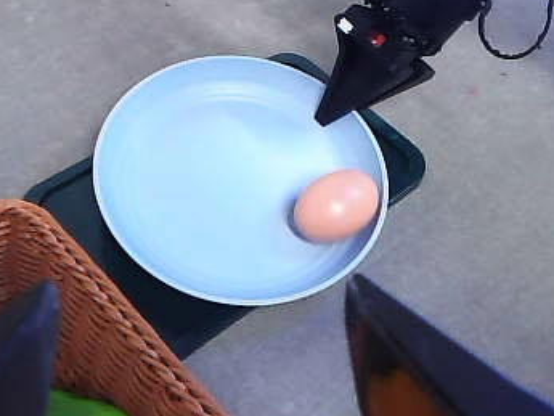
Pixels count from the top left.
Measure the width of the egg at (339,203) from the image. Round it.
around 0.06 m
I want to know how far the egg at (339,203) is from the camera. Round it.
around 0.49 m
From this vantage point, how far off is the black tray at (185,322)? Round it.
around 0.47 m
